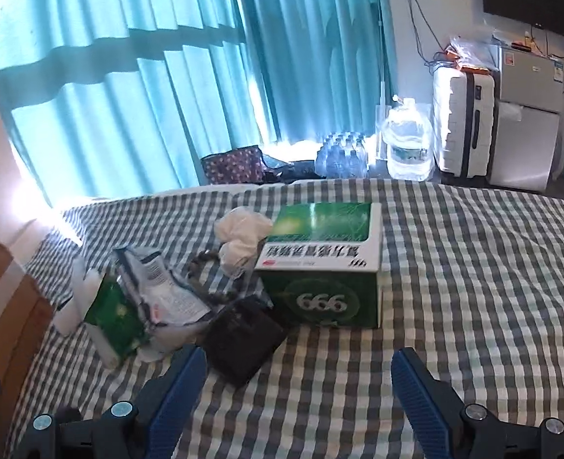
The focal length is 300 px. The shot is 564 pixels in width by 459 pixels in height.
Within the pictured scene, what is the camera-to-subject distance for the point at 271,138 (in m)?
2.065

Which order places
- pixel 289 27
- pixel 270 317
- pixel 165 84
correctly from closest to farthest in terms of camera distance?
pixel 270 317 < pixel 165 84 < pixel 289 27

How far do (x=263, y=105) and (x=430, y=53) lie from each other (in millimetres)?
1119

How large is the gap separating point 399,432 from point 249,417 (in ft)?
0.371

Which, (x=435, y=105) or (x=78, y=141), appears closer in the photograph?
(x=78, y=141)

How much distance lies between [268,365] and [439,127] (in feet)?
5.095

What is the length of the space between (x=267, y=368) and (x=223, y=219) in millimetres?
173

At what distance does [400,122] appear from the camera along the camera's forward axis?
1.387 m

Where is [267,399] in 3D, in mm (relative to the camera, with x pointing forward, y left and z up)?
(208, 13, -131)

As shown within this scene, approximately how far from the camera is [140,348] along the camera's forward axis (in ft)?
0.874

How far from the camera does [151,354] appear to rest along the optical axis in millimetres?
260

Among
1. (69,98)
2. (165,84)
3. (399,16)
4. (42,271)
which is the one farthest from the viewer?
(399,16)

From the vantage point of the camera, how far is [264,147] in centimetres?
203.2

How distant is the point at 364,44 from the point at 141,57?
1.251 meters

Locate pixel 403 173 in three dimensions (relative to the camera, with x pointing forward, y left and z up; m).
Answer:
(1.511, -0.645, 0.315)

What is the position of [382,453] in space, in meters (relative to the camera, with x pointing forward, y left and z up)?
(0.153, -0.066, -0.149)

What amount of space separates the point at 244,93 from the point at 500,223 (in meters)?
1.800

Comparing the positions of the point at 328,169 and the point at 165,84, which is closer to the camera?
the point at 165,84

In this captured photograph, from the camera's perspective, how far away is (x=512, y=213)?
0.292 meters

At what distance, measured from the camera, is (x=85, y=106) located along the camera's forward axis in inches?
31.63

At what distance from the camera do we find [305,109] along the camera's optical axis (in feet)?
6.277

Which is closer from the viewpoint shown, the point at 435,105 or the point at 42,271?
the point at 42,271

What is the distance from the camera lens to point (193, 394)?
0.288ft
